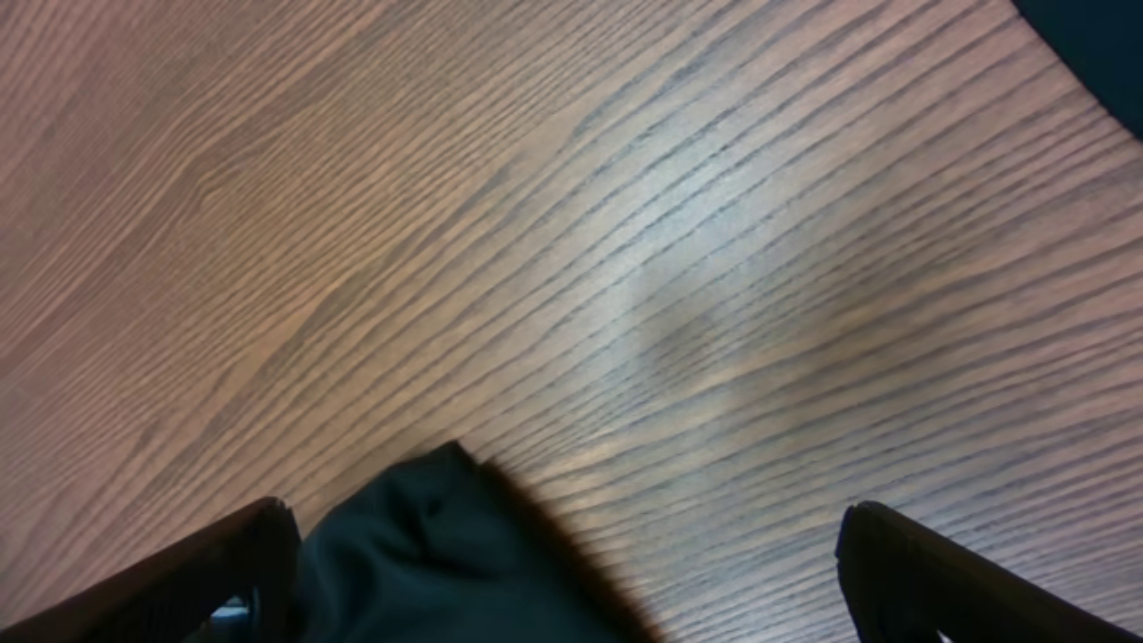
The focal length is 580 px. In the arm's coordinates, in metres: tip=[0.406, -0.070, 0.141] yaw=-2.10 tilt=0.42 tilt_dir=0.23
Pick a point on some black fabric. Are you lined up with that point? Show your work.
Black fabric: pixel (1104, 45)
Spot straight below the gripper: (675, 359)
Error right in the picture ≈ 0.130 m
Error up in the picture ≈ 0.108 m
Picture right, in the arm's axes = (cos(yaw), sin(yaw)) = (cos(-2.10), sin(-2.10)) = (-0.505, -0.863)
Picture up, in the arm's axes = (-sin(yaw), cos(yaw)) = (0.863, -0.505)
Move = error right · picture right + error up · picture up = 0.130 · (-0.505, -0.863) + 0.108 · (0.863, -0.505) = (0.028, -0.167) m
Target = tip + move = (0.406, -0.070) + (0.028, -0.167) = (0.434, -0.237) m
Length of the move = √(0.028² + (-0.167)²) = 0.169 m
Lined up (within 0.02 m)? 0.169 ≥ 0.02, so no
